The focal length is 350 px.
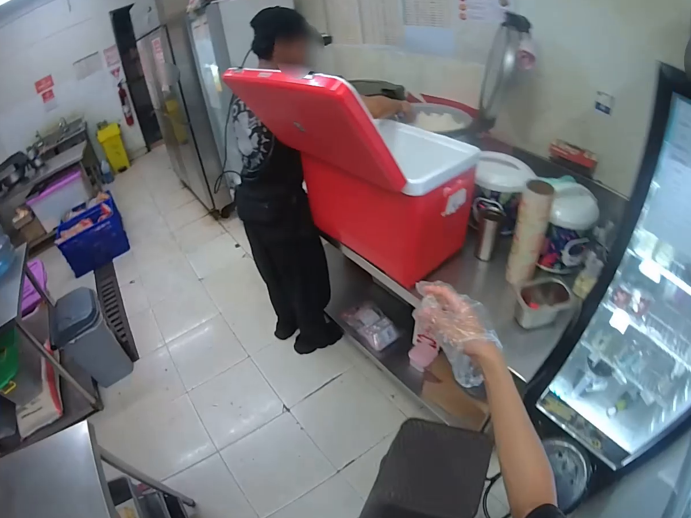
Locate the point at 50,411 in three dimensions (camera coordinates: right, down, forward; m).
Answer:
(-1.612, 0.865, 1.303)

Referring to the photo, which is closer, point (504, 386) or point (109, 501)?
point (504, 386)

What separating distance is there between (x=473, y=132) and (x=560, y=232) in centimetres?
50.7

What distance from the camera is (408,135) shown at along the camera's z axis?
106.4cm

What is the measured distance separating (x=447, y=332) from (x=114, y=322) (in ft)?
7.573

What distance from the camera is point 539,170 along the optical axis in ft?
4.137

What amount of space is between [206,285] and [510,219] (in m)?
1.962

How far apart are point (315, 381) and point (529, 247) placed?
3.952 feet

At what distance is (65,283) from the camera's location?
2.251m

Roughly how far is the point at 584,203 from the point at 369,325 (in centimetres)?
109.1

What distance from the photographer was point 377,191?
30.92 inches

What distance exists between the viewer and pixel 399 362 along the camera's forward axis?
1.534 m

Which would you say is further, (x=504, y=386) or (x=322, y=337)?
(x=322, y=337)

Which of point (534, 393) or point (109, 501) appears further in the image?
point (534, 393)

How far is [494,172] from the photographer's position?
3.567 feet

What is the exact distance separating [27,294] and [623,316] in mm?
3158

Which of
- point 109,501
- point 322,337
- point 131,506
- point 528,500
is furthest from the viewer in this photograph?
point 322,337

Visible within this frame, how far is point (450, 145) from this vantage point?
3.256ft

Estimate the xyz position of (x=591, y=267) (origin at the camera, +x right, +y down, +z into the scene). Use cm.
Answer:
(78.3, 2.8, 91.8)

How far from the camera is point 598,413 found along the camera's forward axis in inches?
41.99

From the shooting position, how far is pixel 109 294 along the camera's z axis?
227.0 centimetres

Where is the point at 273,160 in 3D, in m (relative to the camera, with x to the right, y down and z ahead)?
(-0.224, -0.309, 1.066)

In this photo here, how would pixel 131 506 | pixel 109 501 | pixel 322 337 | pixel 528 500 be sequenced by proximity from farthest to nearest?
pixel 322 337 > pixel 131 506 > pixel 109 501 > pixel 528 500
